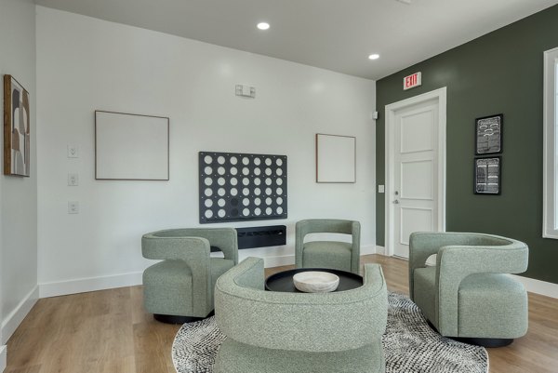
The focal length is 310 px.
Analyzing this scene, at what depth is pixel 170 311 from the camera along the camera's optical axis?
245cm

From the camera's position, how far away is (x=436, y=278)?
2.10 metres

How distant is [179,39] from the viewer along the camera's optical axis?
3.66 meters

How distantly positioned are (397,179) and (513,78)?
1923mm

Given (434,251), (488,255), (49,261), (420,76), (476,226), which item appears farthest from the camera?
(420,76)

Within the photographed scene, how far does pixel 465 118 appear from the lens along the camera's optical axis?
12.5ft

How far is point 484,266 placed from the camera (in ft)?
6.50

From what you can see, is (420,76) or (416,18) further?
(420,76)

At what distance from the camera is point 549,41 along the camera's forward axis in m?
3.06

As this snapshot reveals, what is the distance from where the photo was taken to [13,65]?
2457mm

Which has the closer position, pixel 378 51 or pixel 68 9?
pixel 68 9

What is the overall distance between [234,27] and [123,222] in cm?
246

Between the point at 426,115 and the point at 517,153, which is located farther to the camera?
the point at 426,115

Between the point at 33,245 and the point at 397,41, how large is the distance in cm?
445

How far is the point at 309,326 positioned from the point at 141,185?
2993 millimetres

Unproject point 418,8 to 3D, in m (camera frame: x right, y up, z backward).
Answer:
(1.37, 1.74, -3.07)

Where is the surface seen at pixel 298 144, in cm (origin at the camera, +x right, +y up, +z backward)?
(27, 59, -442)

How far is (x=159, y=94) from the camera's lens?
140 inches

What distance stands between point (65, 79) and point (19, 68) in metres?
0.58

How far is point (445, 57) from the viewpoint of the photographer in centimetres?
405

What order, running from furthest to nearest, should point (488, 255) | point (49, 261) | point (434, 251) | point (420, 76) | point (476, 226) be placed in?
point (420, 76)
point (476, 226)
point (49, 261)
point (434, 251)
point (488, 255)

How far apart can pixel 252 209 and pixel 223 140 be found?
948 millimetres

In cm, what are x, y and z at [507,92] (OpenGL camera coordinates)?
(248, 102, -340)
